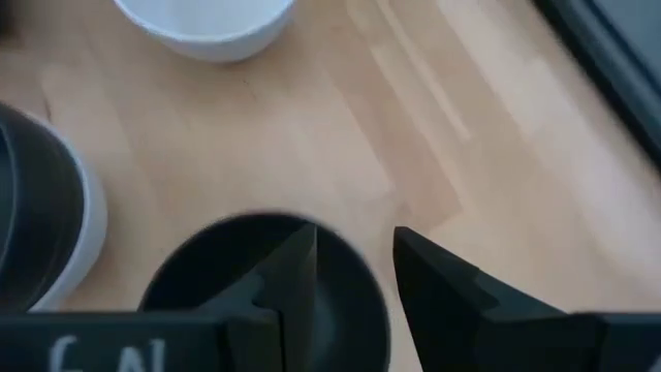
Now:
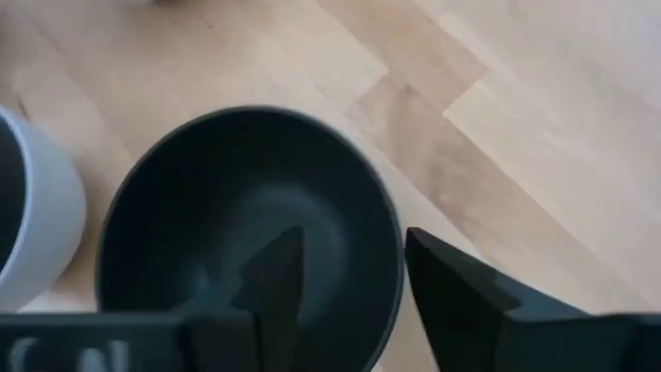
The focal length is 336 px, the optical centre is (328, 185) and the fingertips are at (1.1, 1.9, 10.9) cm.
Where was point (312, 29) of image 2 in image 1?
[339, 128]
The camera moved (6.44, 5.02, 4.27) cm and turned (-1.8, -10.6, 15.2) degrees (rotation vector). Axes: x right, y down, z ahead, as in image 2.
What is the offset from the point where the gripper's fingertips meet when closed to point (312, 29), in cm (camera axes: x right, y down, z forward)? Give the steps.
In image 1: (339, 128)
Lens distortion: small
Corrected for the turn = (339, 128) rotated by (1.8, 10.6, -15.2) degrees = (384, 107)
Shift in y = 107 − 29 = 78 px
Pixels from centre = 107 − 185 = -78 px
Depth = (focal length × move down − pixels from centre × move ahead) ÷ shift = (336 × 5.02 − (-78) × 4.27) ÷ 78 = (1686.72 − (-333.06)) ÷ 78 = 2019.78 ÷ 78 = 25.9 cm
Right of the camera = (x − centre x) × depth ÷ focal length = (312 − 328) × 25.9 ÷ 336 = -1.2 cm
Down from the camera = (y − centre y) × depth ÷ focal length = (29 − 185) × 25.9 ÷ 336 = -12.0 cm
Offset = (right, down, depth) − fingertips = (-1.2, -12.0, 25.9) − (1.1, 1.9, 10.9) = (-2.3, -13.9, 15.0) cm
Is that point where the fingertips would close? no
